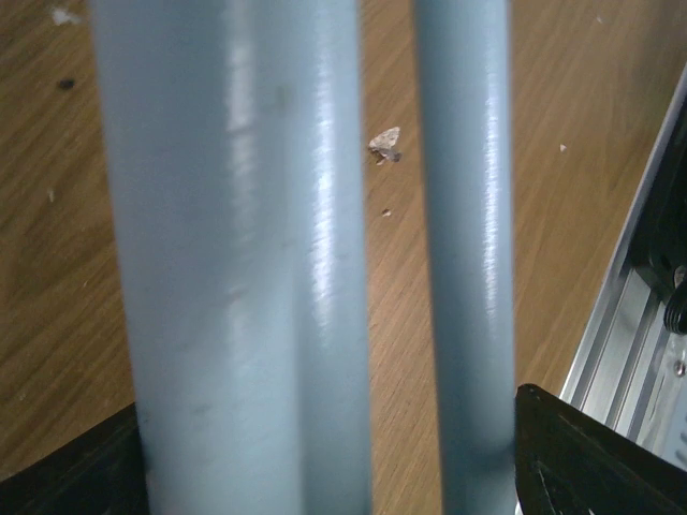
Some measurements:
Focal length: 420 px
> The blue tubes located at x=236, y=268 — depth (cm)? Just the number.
6.4
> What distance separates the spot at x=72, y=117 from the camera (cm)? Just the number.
11.4
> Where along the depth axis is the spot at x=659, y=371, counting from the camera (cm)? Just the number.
23.7
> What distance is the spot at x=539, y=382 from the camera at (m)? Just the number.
0.192
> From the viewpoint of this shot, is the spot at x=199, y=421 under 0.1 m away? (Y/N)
Y
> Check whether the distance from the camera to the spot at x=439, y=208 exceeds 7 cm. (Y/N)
Y
